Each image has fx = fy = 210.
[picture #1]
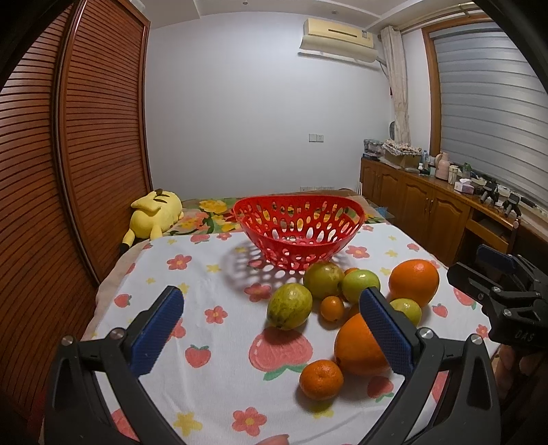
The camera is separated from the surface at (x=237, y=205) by 0.39 m.
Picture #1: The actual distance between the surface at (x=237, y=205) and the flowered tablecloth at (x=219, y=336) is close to 0.24 m.
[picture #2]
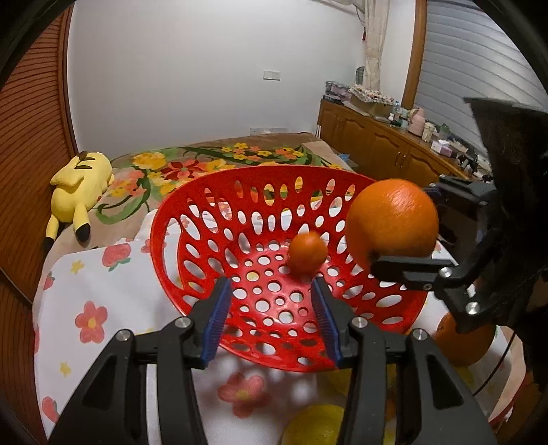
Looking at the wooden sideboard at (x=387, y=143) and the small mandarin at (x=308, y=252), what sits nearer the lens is the small mandarin.
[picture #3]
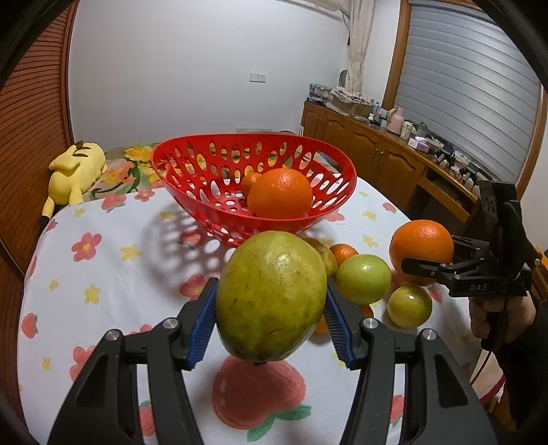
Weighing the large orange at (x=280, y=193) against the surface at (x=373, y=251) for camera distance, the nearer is the large orange at (x=280, y=193).
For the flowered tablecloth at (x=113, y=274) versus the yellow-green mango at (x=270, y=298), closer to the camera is the yellow-green mango.
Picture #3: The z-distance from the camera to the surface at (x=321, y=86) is 1.78 m.
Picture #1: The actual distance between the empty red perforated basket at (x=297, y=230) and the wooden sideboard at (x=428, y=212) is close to 1.42 m.
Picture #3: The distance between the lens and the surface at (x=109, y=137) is 1.42 m.
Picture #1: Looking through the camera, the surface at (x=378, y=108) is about 1.98 m away.
